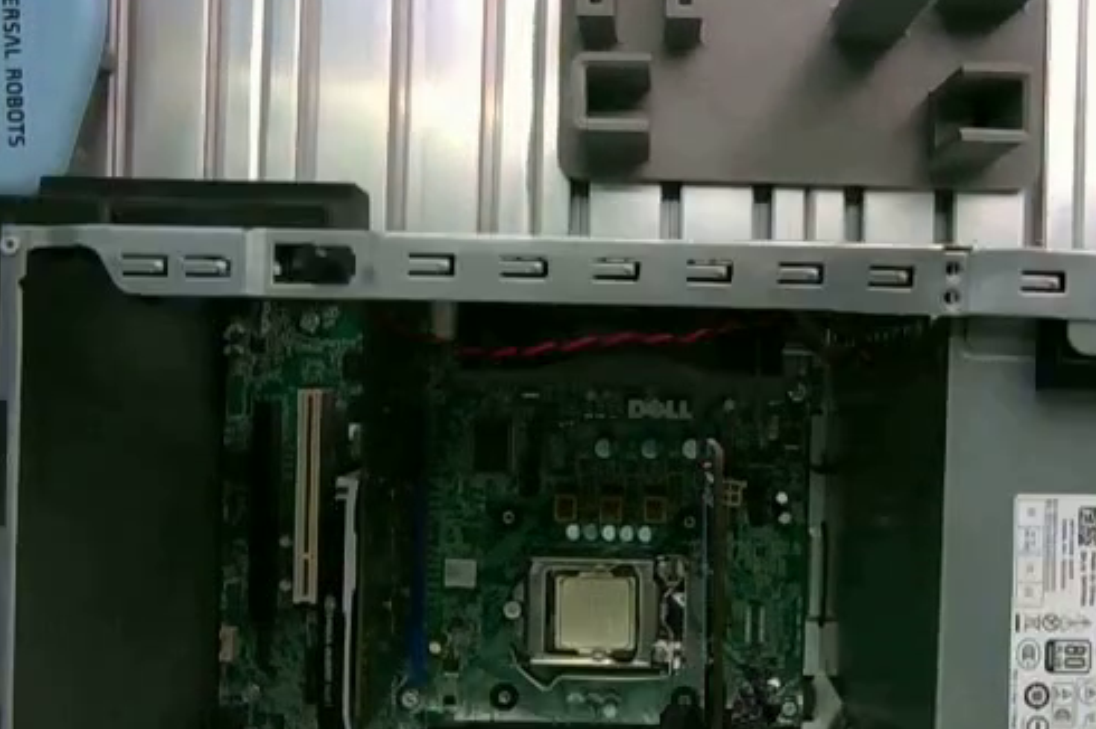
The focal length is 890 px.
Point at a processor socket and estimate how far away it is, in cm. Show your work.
Location: (593, 618)
Edges: (528, 614), (656, 614)
Apparent size = 656 − 528 = 128 px
Physical size ≈ 5.2 cm
Depth = focal length × physical size ÷ apparent size = 890 × 5.2 ÷ 128 = 36.2 cm
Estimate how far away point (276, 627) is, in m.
0.363
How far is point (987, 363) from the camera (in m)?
0.228
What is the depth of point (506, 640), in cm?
36.7
